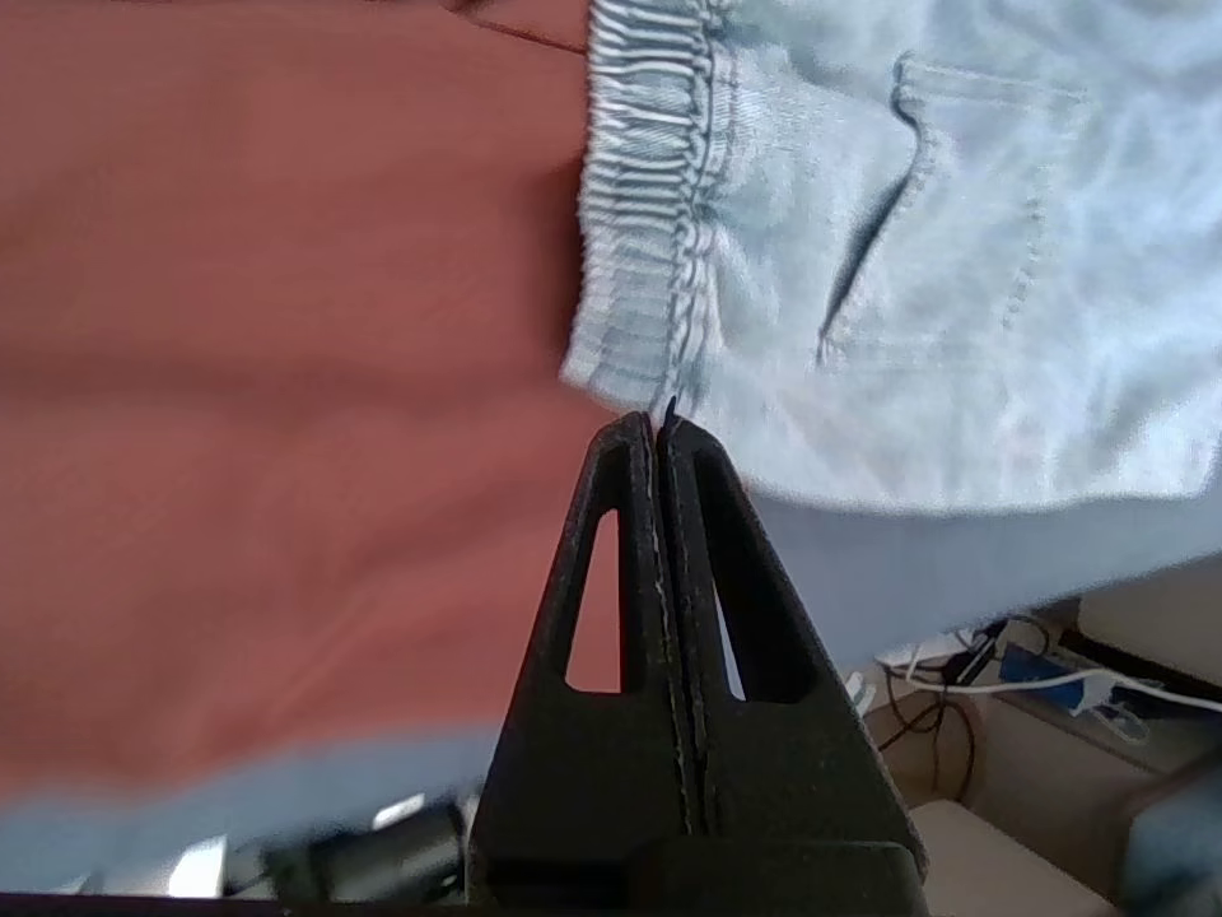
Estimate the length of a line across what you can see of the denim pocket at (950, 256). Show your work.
Physical size: about 12.3 cm
Edges: (922, 360), (1001, 76)
Apparent size = sqrt((1001 - 922)^2 + (360 - 76)^2) = 295 px
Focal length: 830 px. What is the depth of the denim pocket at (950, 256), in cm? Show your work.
Depth = focal length * physical size / apparent size = 830 * 12.3 / 295 = 34.6 cm
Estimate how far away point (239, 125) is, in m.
0.23
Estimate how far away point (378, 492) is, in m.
0.30
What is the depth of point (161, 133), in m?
0.22
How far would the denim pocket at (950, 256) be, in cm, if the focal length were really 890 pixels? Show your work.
Depth = focal length * physical size / apparent size = 890 * 12.3 / 295 = 37.1 cm
